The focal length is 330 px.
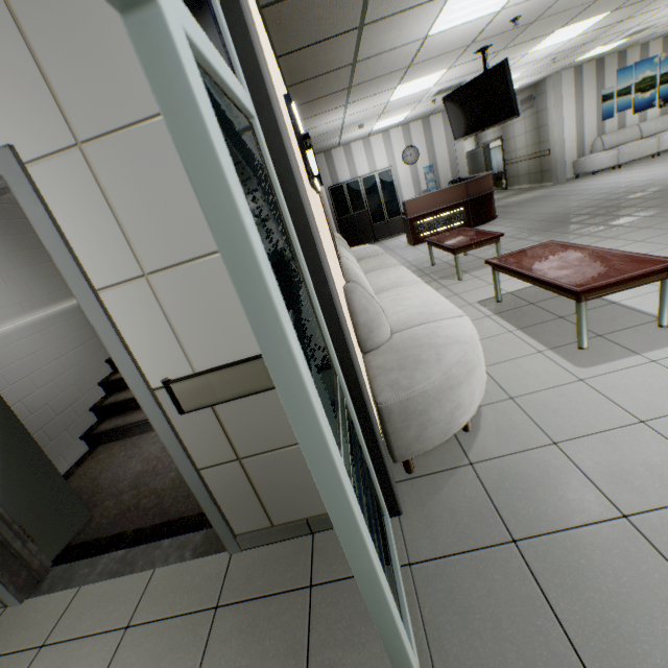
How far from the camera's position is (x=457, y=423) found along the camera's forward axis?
2.04m

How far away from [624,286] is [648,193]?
20.9 ft

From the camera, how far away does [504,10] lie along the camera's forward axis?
446 centimetres

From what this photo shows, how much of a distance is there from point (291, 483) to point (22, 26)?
6.90 ft

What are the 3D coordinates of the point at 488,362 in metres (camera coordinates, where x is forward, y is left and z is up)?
(2.95, -1.37, -0.25)

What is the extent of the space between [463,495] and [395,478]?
0.42m

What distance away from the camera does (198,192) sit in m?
0.58

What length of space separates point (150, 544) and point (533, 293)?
14.5 feet

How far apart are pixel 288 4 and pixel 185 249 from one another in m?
2.92

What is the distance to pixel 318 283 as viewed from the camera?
138 centimetres

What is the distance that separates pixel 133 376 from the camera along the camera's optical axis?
1.53m

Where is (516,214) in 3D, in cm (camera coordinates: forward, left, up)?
(888, -484, 318)

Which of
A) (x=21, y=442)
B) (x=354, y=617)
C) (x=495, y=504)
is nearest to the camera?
(x=354, y=617)

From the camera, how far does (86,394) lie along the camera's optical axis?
3904 mm

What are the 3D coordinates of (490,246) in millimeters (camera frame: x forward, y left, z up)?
(6609, -3088, 1725)

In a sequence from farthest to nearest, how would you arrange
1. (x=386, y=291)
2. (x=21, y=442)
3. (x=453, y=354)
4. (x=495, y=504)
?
(x=386, y=291)
(x=21, y=442)
(x=453, y=354)
(x=495, y=504)

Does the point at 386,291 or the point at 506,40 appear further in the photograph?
the point at 506,40

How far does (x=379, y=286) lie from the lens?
154 inches

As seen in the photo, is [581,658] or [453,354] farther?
[453,354]

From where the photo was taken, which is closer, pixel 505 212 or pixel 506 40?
pixel 506 40

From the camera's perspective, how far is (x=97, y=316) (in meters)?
1.42

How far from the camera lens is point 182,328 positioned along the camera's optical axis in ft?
4.84

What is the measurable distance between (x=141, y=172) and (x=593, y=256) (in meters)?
3.58
